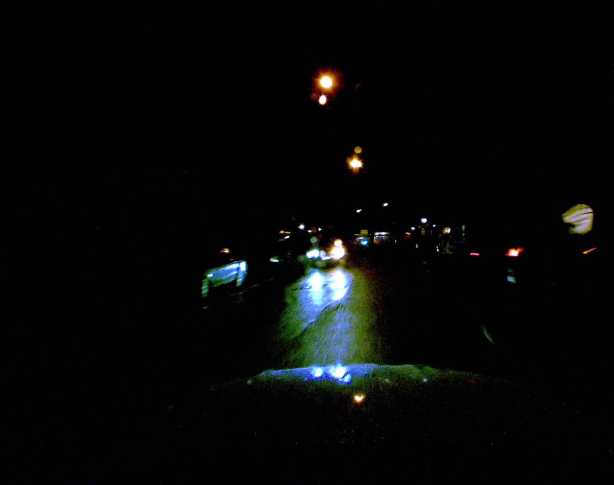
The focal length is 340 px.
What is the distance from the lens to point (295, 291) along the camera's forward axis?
10.1 metres

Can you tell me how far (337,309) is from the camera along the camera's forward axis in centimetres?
738

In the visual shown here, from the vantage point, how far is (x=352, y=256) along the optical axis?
152ft

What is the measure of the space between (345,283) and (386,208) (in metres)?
37.8

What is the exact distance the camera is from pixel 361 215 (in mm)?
46323

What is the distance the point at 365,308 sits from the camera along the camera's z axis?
7250mm

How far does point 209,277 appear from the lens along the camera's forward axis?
10931 millimetres

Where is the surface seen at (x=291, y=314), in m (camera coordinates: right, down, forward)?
(-0.30, 1.48, 7.19)

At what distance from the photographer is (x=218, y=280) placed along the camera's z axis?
36.6 feet

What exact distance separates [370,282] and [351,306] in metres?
3.52

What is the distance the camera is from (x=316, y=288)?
10547mm

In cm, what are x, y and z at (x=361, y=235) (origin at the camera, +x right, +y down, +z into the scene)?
(763, -101, 4628)

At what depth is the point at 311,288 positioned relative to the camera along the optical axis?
1055 centimetres

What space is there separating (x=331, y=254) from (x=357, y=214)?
87.5 feet

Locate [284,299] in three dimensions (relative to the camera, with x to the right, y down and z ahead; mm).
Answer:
(-548, 1474, 8989)
